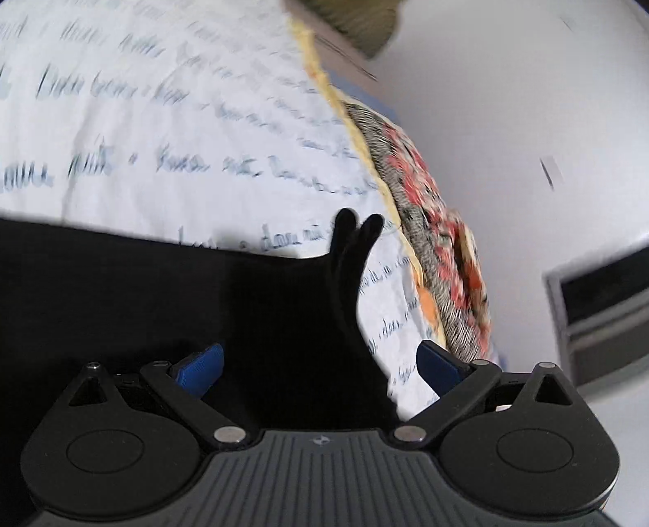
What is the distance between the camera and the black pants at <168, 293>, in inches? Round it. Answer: About 6 in
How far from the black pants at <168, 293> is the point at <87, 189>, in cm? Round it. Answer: About 7 cm
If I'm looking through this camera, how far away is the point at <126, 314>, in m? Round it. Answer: About 0.12 m
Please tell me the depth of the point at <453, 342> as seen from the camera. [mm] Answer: About 649 mm
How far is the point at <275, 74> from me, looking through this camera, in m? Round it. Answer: About 0.36 m
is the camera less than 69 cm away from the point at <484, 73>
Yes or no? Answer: No
